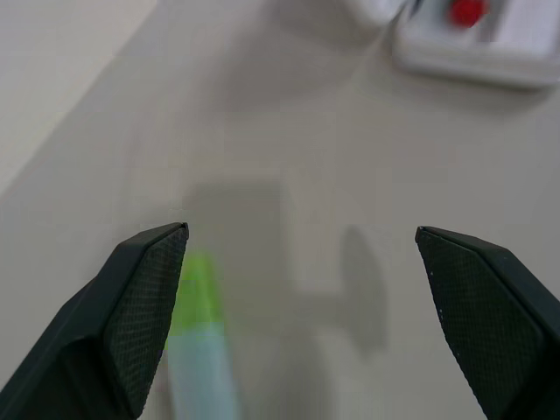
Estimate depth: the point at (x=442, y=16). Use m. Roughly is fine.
0.19 m

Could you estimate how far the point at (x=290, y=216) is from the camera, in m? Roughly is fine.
0.17 m

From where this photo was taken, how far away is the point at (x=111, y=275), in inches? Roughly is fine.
3 in

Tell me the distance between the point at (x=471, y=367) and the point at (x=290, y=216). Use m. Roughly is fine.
0.11 m

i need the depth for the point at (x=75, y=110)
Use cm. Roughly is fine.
26 cm

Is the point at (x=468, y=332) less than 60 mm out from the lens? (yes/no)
No

